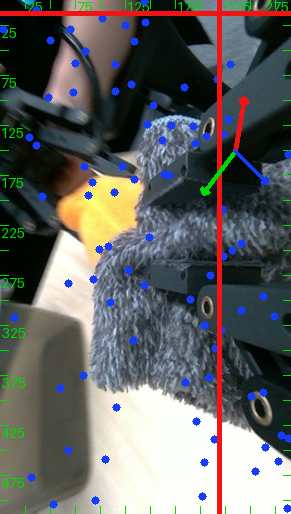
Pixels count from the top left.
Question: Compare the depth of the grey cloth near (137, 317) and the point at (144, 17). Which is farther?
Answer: the point at (144, 17)

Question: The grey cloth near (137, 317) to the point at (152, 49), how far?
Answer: 416 mm

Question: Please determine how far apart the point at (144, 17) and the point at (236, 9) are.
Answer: 1454 mm

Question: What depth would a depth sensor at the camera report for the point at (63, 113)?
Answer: 178 mm

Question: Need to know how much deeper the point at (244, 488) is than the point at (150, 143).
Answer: 79 mm

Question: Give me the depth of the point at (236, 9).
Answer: 1376 mm

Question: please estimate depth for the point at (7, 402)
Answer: 258 mm

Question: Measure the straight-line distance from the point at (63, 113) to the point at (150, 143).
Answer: 108 mm

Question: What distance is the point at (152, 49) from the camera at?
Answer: 373 mm

